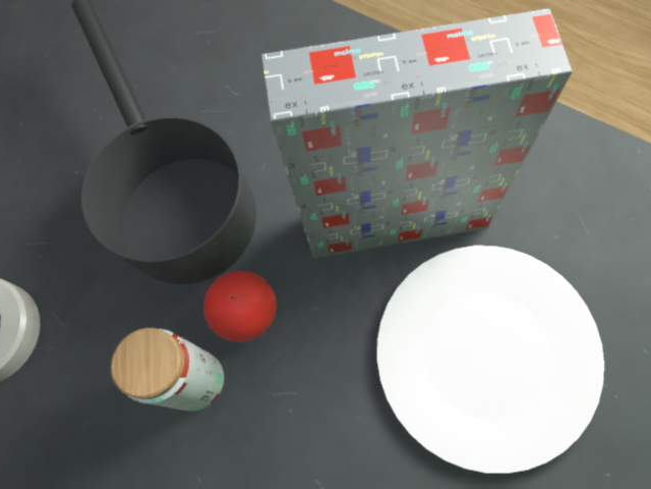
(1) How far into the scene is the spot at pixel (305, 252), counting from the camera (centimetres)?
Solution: ~67.5 centimeters.
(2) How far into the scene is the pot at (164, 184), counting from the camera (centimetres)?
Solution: ~71.5 centimeters.
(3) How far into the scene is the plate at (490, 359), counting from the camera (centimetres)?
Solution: ~61.3 centimeters.
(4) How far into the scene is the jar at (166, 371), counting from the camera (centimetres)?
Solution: ~49.1 centimeters.
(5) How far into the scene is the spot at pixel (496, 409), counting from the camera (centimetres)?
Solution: ~59.5 centimeters.
